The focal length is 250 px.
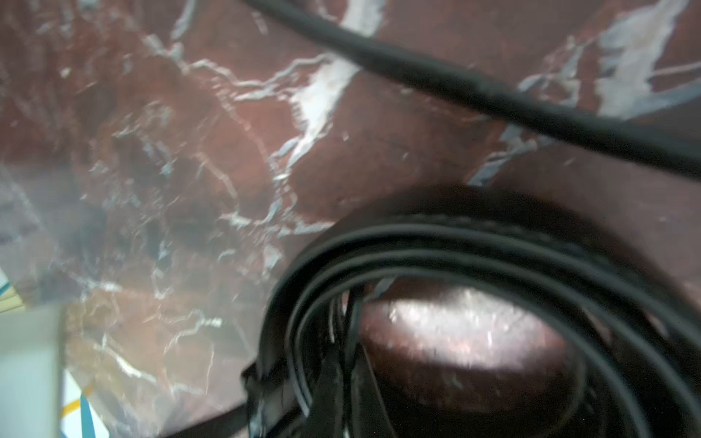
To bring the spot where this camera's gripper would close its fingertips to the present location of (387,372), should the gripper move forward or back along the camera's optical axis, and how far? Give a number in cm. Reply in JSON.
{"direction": "forward", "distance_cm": 2.7}

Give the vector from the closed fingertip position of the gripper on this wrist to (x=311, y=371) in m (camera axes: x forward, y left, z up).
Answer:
(0.003, 0.014, -0.007)

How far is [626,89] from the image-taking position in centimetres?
6.1

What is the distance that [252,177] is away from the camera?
0.380ft

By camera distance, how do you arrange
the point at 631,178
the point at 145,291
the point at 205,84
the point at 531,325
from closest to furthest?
the point at 631,178, the point at 531,325, the point at 205,84, the point at 145,291

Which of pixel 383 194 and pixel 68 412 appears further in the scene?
pixel 68 412

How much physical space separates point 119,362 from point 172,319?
0.533 ft

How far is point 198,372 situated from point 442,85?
0.254 metres

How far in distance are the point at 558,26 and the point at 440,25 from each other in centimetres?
2.9

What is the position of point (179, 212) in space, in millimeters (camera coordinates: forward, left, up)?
(145, 97, 1)

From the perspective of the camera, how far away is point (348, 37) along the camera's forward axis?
0.081 meters

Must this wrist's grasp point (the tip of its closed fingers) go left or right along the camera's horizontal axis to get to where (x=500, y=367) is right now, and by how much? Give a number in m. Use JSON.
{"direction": "right", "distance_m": 0.062}

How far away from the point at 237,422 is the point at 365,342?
6.8cm

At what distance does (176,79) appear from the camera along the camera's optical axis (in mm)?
114

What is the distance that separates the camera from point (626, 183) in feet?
0.218

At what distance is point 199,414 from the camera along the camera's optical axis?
0.232 metres

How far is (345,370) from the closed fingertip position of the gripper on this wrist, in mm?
12

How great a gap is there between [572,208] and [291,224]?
0.103m

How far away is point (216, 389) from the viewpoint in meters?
0.201

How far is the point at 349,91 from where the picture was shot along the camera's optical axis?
0.086 m

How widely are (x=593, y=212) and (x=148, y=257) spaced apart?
0.782 ft

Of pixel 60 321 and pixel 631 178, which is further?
pixel 60 321

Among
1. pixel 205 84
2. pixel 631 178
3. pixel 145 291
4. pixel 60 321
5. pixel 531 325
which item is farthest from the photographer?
pixel 60 321

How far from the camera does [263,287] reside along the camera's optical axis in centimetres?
13.8

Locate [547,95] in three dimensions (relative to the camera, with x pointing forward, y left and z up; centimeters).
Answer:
(6.7, -5.5, 3.0)

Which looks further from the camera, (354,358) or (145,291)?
(145,291)

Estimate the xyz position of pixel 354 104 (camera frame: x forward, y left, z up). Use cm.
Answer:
(8.7, -0.4, 3.6)
